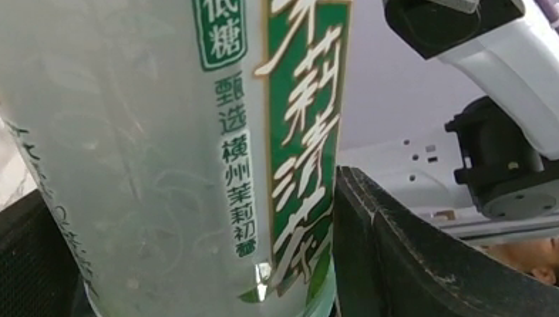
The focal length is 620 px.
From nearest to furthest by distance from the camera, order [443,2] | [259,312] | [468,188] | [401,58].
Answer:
[259,312] < [443,2] < [468,188] < [401,58]

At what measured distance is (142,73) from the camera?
73mm

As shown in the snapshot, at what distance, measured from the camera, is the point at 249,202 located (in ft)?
0.325

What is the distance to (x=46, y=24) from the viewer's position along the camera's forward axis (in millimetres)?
67

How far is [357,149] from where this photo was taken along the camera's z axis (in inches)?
23.32

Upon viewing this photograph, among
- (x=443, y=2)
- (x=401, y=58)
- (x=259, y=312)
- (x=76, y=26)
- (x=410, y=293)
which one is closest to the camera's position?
(x=76, y=26)

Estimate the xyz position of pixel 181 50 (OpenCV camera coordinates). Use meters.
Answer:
(-0.012, -0.013, 0.072)

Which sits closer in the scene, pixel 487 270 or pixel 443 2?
pixel 487 270

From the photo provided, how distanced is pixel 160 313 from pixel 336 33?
0.209 feet

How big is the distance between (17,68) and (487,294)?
0.206 ft

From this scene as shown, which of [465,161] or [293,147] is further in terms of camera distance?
[465,161]

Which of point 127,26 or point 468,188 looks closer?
point 127,26

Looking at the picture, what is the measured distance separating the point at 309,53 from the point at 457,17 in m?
0.241

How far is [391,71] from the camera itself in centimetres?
84.8

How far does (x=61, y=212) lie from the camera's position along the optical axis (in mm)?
99

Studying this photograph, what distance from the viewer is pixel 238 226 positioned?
102 mm

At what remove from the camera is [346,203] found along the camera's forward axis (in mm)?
123

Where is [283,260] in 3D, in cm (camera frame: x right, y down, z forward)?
(0.1, 1.9, 11.6)

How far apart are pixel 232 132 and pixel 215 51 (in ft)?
0.050

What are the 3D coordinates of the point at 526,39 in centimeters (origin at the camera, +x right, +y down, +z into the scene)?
(13.8, -6.8, 35.0)

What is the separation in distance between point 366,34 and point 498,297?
2.539 feet

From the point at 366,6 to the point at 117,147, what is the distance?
29.81 inches

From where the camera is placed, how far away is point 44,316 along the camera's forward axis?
112 millimetres
